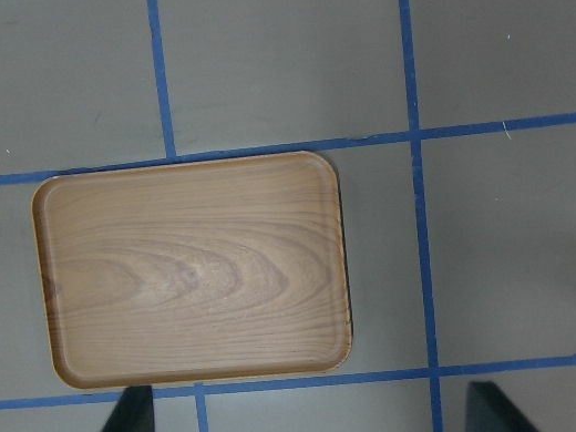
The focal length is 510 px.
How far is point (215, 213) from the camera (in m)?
0.520
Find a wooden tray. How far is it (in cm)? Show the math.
Location: (198, 270)
Opposite edges: (44, 289), (343, 258)
Size in pixels = sqrt((343 - 44)**2 + (289 - 258)**2) = 301 px
True size ~ 31.1 cm
Depth = focal length * true size / size in pixels = 510 * 31.1 / 301 = 52.7 cm
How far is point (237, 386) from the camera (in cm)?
53.5
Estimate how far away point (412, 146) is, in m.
0.506
